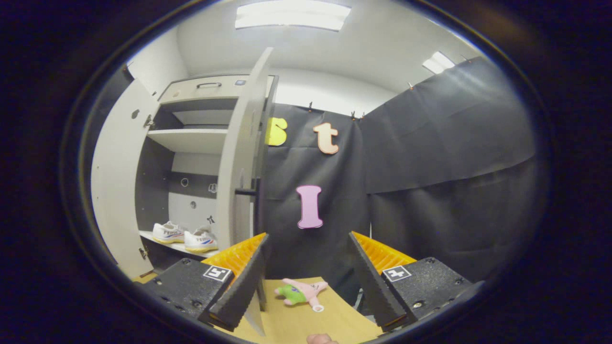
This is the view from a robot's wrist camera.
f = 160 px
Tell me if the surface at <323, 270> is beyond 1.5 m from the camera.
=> no
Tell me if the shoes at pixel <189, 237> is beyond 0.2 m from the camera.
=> yes
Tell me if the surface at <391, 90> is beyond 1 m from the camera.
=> yes
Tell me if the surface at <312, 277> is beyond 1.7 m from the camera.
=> no
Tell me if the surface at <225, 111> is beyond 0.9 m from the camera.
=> no
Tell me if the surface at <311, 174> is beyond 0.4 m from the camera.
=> yes
